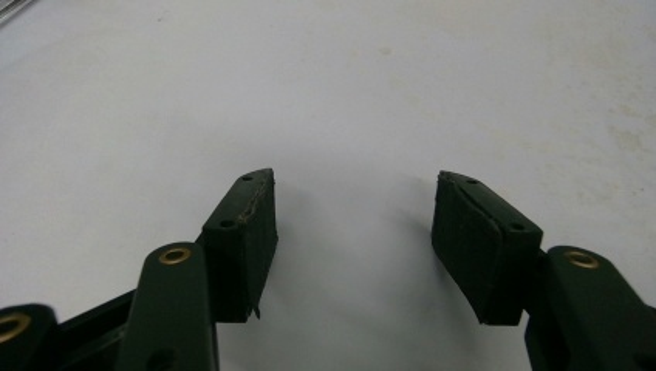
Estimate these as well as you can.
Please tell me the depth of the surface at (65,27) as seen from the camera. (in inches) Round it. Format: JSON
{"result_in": 6}
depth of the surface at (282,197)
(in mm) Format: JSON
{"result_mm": 116}
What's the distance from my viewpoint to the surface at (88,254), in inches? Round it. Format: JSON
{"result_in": 4}
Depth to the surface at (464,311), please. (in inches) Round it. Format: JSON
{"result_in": 4}
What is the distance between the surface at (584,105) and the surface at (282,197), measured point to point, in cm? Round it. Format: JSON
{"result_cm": 13}
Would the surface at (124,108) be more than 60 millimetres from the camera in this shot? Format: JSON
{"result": true}
